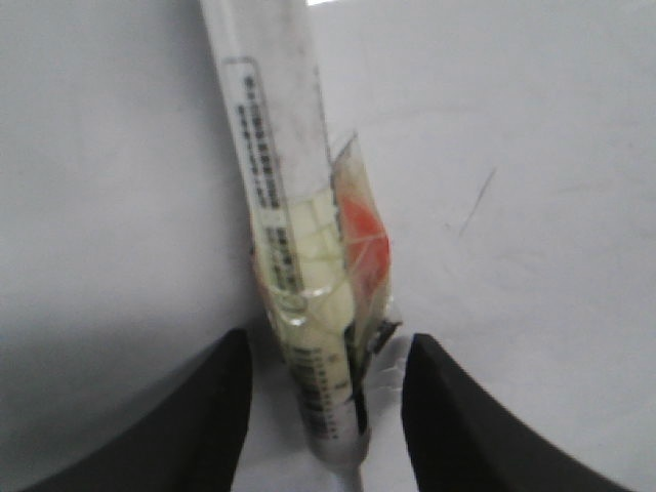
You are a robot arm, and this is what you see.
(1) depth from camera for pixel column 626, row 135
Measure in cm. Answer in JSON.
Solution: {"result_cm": 12.6}
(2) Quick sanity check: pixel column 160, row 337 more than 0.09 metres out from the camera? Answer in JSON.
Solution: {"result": true}
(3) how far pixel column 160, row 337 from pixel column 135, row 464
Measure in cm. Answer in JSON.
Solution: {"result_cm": 5.3}
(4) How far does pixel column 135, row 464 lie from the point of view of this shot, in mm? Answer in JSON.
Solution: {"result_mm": 66}
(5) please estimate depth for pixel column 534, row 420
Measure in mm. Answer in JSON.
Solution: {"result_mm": 156}
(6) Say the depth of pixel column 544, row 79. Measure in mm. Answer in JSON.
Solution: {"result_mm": 116}
